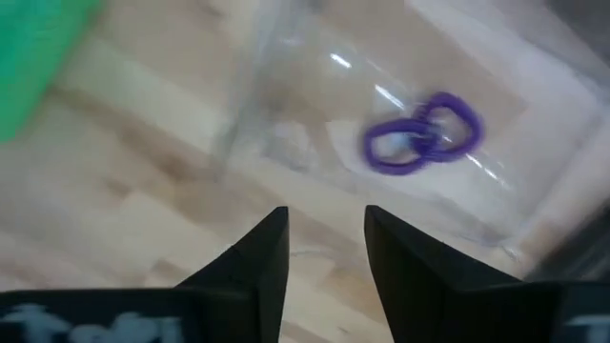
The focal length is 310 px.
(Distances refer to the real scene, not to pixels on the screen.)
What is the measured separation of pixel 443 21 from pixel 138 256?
11.51 inches

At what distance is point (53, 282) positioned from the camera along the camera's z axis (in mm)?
265

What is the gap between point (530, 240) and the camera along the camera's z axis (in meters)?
0.264

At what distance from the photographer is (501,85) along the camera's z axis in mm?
218

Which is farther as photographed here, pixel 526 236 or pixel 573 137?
pixel 526 236

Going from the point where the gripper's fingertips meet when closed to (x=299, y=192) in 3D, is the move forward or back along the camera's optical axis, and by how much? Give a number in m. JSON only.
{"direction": "forward", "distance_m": 0.133}

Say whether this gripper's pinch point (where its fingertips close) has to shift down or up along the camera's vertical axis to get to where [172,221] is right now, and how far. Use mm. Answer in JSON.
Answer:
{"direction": "down", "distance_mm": 23}

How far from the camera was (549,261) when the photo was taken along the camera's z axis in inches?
10.64

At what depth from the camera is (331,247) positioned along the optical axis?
26.0 cm

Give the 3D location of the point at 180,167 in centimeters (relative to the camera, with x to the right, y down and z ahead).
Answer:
(-9.3, -0.2, 23.3)

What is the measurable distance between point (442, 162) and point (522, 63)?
0.281ft

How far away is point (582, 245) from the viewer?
10.18 inches

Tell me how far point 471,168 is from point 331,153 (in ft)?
0.361

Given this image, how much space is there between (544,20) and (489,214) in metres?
0.145

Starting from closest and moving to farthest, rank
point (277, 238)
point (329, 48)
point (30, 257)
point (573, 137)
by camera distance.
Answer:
point (277, 238), point (329, 48), point (573, 137), point (30, 257)

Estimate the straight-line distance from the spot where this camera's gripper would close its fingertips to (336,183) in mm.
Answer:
133

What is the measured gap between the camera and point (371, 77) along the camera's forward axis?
214mm

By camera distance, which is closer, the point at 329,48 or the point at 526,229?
the point at 329,48

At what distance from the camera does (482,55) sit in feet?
0.692

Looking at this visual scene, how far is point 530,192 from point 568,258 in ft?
0.243

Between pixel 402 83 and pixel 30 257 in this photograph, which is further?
pixel 30 257

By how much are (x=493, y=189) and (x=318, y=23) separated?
0.607 feet

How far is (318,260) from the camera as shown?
26.5 cm

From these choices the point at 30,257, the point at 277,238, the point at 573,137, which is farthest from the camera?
the point at 30,257

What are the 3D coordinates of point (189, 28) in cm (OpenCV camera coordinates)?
(-7.4, -9.2, 20.0)

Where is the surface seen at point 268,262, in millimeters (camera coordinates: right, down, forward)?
(-8, 20, 67)

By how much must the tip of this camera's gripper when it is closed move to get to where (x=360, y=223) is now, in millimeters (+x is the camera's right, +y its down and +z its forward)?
(36, 25, 144)
